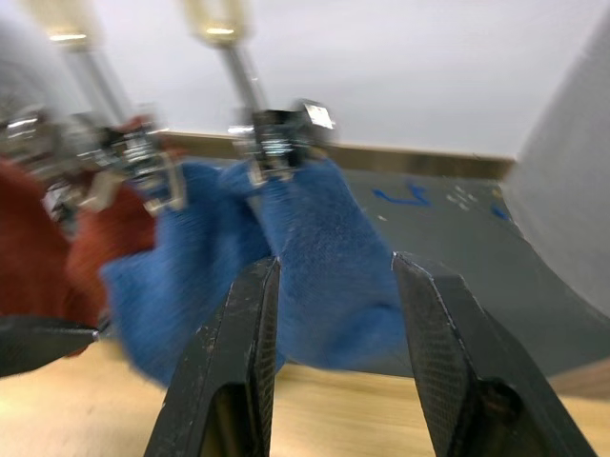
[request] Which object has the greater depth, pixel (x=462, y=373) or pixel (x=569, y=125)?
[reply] Probably pixel (x=569, y=125).
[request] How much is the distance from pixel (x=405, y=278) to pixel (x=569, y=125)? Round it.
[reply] roughly 96cm
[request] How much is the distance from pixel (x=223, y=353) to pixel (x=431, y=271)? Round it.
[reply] Somewhere around 5cm.
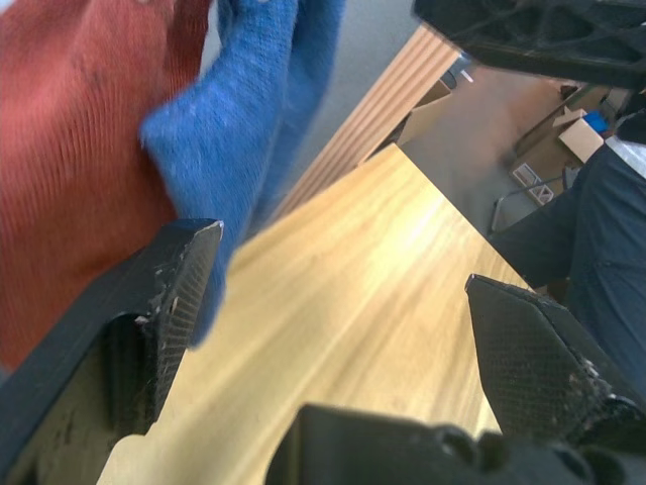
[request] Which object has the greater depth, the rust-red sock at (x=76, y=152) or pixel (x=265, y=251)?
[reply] Probably pixel (x=265, y=251).
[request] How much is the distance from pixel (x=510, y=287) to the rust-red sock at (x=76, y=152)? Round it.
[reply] roughly 10cm
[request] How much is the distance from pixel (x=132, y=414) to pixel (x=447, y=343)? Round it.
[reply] Somewhere around 30cm.
